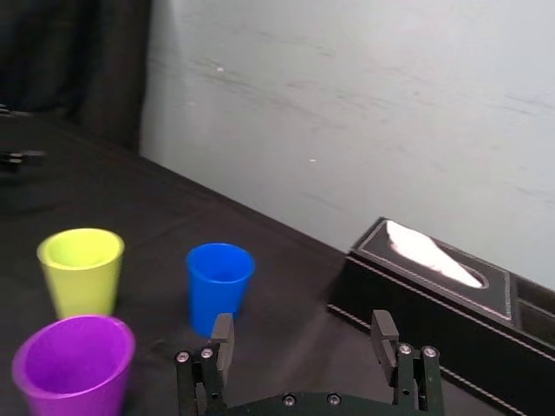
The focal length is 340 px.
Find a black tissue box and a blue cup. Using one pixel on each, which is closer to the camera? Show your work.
Black tissue box: pixel (492, 331), depth ≈ 32.6 cm
Blue cup: pixel (220, 268), depth ≈ 37.5 cm
Depths: 32.6 < 37.5
Closer to the camera: black tissue box
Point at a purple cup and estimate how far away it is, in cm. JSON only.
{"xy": [70, 368], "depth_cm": 25.6}
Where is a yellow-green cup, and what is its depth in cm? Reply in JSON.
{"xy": [80, 259], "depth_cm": 33.7}
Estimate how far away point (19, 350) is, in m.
0.30
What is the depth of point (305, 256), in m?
0.53
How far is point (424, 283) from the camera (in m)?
0.35
